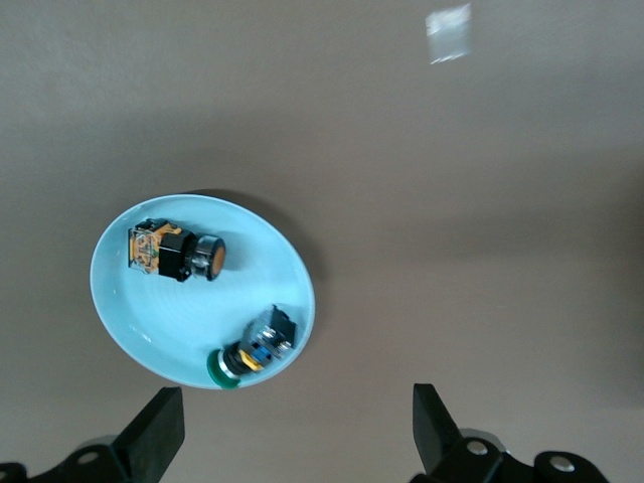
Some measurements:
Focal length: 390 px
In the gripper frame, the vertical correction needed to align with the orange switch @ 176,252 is 4.6 cm up.
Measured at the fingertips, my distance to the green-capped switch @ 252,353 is 16.5 cm.
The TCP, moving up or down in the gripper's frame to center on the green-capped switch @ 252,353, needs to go 4.0 cm down.
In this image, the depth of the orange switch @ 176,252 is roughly 29.0 cm.
